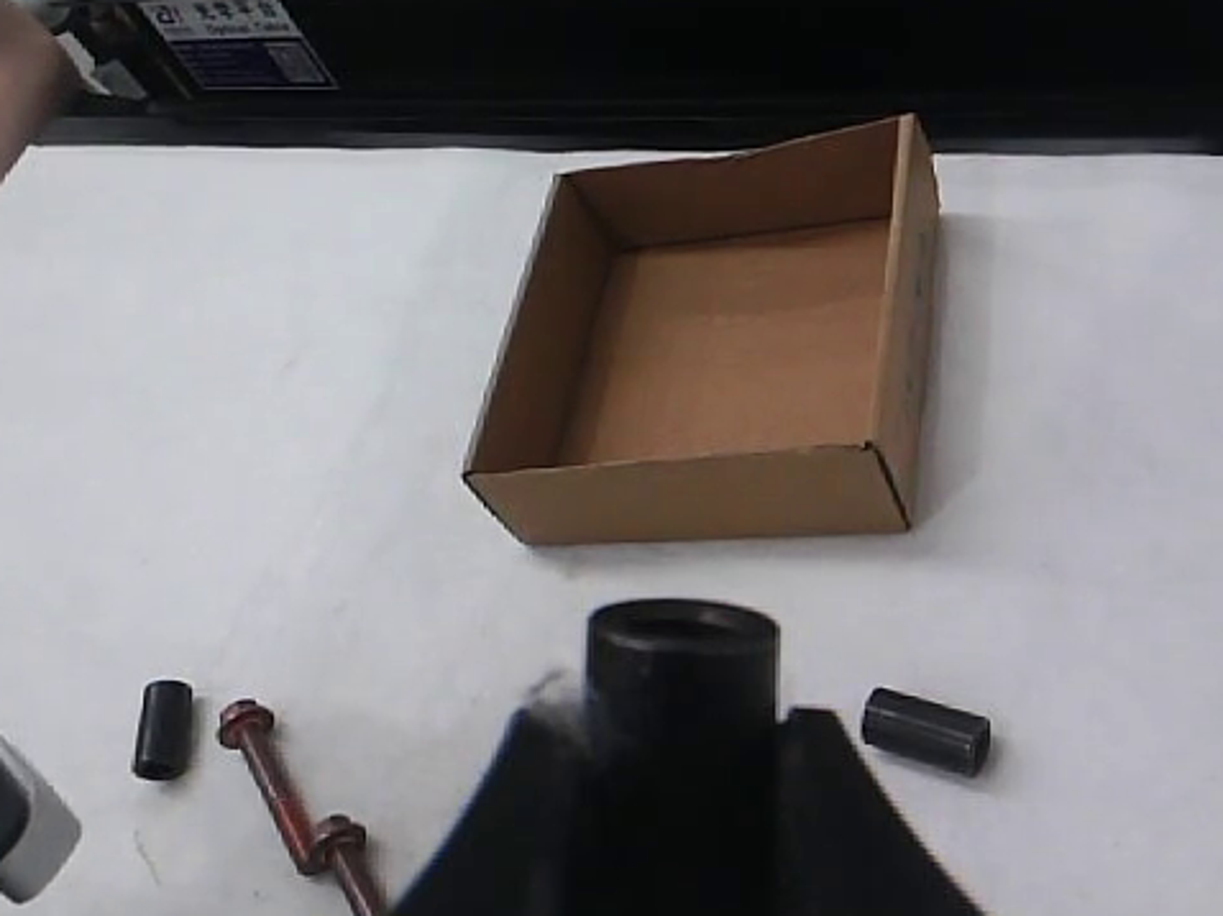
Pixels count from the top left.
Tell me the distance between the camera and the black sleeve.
4.1 inches.
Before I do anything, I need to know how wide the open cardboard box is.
6.2 inches.
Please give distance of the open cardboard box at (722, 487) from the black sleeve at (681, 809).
11.8 inches.
